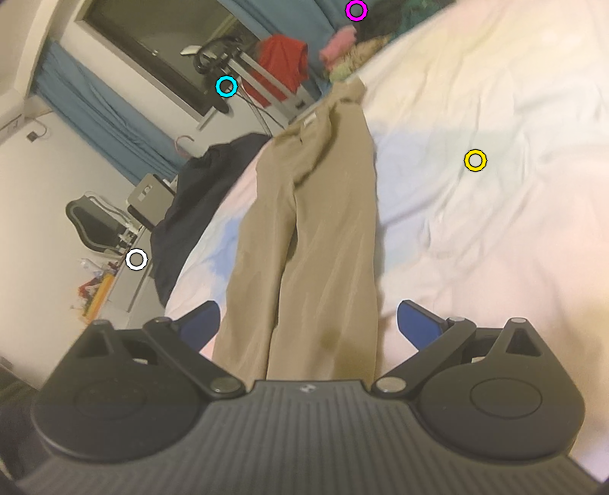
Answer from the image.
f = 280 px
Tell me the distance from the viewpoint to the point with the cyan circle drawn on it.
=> 1.57 meters.
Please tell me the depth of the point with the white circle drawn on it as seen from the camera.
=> That's 1.28 meters.
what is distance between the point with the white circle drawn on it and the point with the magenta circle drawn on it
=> About 1.76 meters apart.
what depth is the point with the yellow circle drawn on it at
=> 0.23 meters, roughly.
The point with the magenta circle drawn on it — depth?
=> Roughly 1.13 meters.
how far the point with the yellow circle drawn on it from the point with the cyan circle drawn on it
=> Approximately 1.75 meters.
